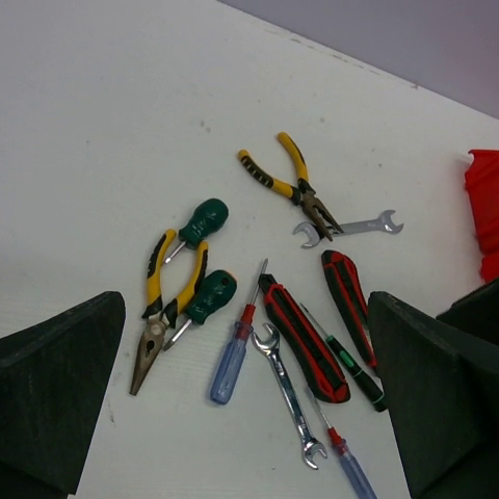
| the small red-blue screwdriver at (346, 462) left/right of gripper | Right |
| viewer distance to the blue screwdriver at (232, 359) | 0.391 metres |
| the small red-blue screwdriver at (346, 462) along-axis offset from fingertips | 0.013 metres |
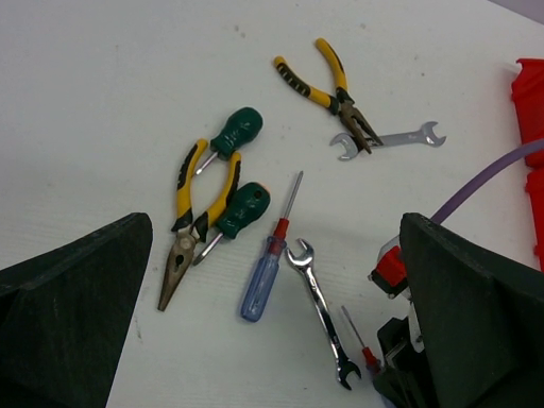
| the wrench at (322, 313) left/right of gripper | Right |
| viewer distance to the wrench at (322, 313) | 0.404 metres |
